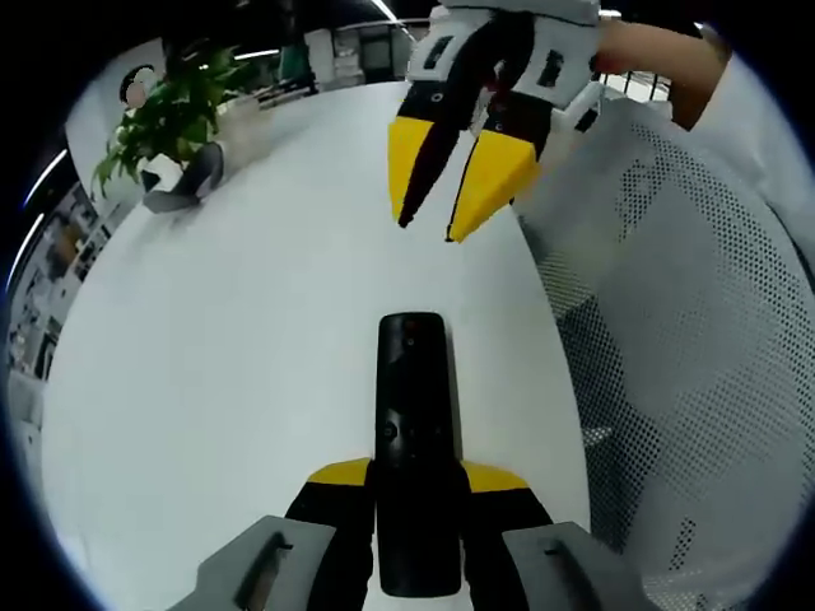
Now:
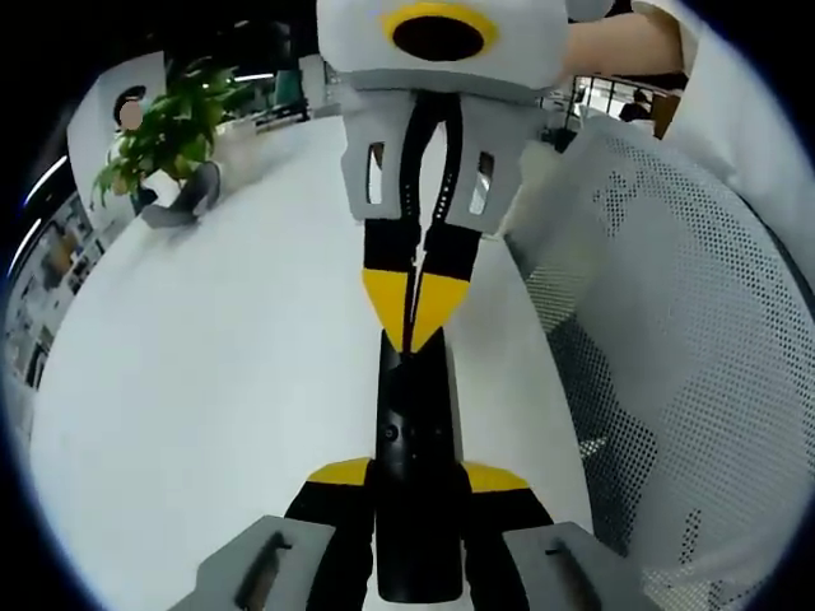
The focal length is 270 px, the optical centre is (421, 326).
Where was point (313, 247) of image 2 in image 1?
[319, 226]
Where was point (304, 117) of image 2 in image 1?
[312, 91]
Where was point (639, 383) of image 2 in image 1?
[649, 380]
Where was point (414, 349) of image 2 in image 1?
moved
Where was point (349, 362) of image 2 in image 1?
[354, 348]
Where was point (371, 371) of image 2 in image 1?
[376, 358]
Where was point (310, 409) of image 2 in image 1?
[314, 397]
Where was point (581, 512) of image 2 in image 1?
[580, 512]
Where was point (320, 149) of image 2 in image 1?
[328, 123]
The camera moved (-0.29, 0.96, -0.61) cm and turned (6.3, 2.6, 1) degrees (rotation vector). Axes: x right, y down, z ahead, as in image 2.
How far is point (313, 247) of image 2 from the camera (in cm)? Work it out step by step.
In image 1: (319, 226)
Lens distortion: too large to triangulate
Depth: about 23.4 cm
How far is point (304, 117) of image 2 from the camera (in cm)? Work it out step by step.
In image 1: (312, 91)
Lens distortion: too large to triangulate
Depth: about 122.5 cm
